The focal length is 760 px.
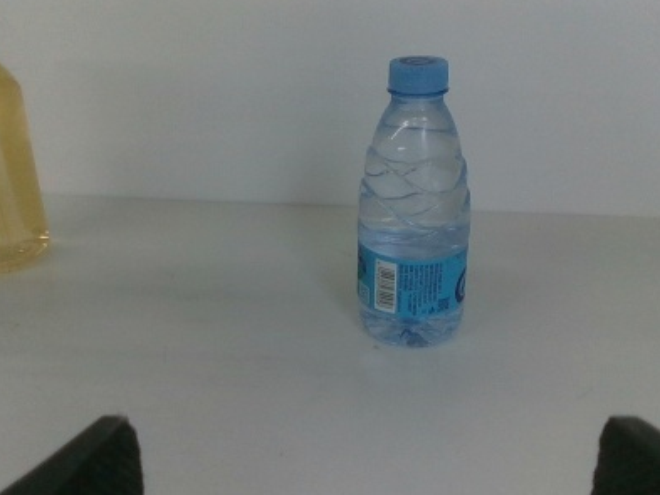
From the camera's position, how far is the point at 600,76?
0.58 meters

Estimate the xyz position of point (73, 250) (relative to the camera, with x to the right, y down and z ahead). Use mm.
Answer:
(-195, 3, 580)

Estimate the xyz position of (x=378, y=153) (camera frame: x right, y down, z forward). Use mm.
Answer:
(26, -51, 413)

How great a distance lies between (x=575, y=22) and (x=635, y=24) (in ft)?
0.14

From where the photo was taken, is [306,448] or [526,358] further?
[526,358]

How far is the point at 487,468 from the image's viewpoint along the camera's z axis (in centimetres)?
35.3

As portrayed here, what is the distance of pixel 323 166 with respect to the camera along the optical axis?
0.64m

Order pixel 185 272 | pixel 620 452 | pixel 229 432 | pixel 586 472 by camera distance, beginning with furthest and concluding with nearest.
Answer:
pixel 185 272
pixel 229 432
pixel 586 472
pixel 620 452

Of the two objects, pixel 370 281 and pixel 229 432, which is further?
pixel 370 281

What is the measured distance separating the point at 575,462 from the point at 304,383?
14.5 centimetres

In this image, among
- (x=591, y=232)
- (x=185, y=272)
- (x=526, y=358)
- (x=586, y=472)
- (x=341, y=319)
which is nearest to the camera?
(x=586, y=472)

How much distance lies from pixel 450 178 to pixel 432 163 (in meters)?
0.01

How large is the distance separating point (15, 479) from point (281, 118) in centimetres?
36.5

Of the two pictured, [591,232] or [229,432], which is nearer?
[229,432]

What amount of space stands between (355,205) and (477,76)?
0.15 m

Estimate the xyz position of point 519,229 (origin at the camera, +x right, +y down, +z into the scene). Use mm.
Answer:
(152, -15, 610)

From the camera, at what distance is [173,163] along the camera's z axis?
0.66 metres

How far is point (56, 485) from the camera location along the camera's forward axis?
9.0cm

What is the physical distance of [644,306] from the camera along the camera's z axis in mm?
491

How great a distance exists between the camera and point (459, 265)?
0.43 m

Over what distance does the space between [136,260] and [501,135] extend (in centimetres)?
30.1

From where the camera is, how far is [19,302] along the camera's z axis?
0.51m

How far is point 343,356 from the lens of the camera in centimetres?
44.2
